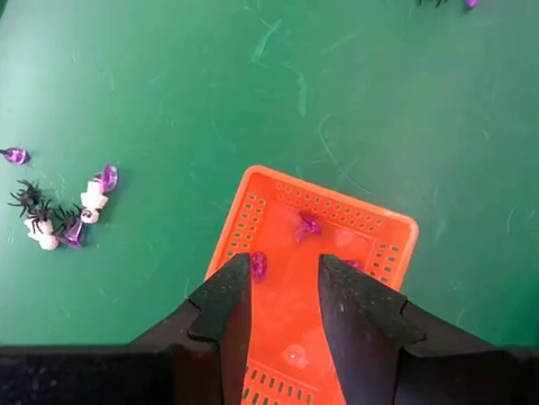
Query: Scanning this image left to right, as in English, would you reach the orange perforated plastic tray seen at (370, 234) before or after the centre?
Result: after
Query: Does the part of the orange perforated plastic tray seen at (370, 234) fall inside the left half of the frame?
Result: no
